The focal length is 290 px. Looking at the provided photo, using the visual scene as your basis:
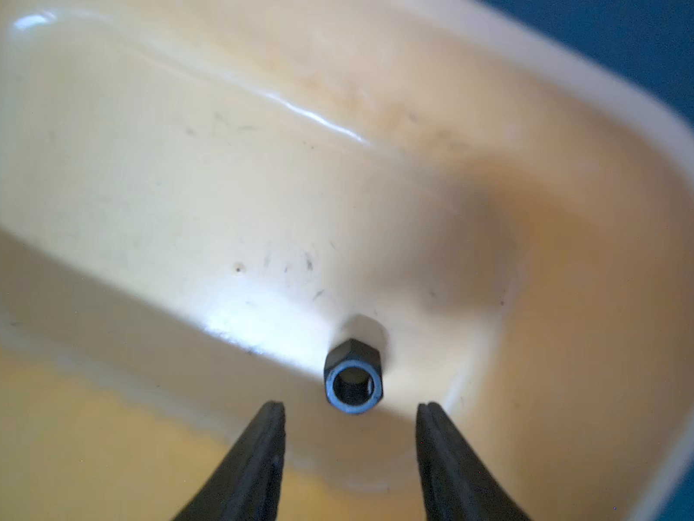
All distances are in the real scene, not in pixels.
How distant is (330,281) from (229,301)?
0.150 ft

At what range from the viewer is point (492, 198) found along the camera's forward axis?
11.9cm

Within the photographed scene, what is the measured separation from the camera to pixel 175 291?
128mm

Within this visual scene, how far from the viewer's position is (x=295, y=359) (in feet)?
0.434

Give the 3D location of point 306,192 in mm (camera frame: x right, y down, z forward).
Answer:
(-17, -26, 121)

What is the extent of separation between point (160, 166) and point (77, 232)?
46 mm

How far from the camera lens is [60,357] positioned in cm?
13.1

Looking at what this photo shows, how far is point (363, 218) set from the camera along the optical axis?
0.401ft

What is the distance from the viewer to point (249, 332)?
13.1cm

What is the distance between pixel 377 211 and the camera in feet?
0.400

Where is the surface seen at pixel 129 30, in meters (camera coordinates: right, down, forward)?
(-0.085, -0.084, 0.112)

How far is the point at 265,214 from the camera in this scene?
12.3 centimetres

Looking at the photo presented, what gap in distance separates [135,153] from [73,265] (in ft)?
0.177

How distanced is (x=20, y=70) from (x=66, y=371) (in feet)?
0.386
